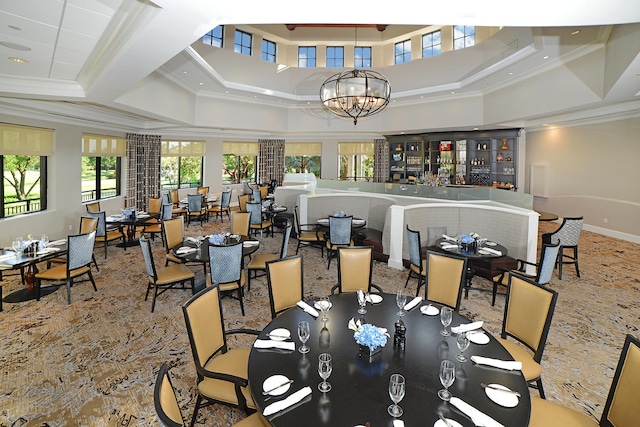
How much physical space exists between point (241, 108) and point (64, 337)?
9716 millimetres

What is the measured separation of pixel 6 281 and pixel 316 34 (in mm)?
12175

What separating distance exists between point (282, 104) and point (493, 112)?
293 inches

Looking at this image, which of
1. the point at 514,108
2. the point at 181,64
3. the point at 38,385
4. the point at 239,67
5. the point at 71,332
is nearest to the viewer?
the point at 38,385

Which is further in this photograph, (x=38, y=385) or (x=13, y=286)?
(x=13, y=286)

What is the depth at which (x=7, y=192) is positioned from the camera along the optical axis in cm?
717

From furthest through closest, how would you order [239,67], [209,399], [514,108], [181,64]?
[239,67]
[514,108]
[181,64]
[209,399]

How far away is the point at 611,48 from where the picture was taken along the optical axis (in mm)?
6047

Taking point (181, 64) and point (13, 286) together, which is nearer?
point (13, 286)

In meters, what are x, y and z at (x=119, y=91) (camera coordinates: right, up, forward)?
(-3.25, 1.98, 5.54)

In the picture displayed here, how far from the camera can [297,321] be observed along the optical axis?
8.80 feet

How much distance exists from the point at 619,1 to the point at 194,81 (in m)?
9.21

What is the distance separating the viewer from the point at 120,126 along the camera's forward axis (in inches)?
407

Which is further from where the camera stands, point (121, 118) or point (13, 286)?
point (121, 118)

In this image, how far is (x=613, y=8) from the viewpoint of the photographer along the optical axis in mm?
2680

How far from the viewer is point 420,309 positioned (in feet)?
9.51

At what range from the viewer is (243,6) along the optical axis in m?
2.68

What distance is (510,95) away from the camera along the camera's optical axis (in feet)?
31.3

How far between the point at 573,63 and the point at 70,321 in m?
10.3

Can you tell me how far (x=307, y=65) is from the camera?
13578 millimetres

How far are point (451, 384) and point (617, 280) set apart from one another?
240 inches

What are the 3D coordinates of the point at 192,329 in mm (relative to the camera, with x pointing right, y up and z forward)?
(-895, -815, 2398)

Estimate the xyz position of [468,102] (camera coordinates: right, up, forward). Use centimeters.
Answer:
(482, 360, 1109)
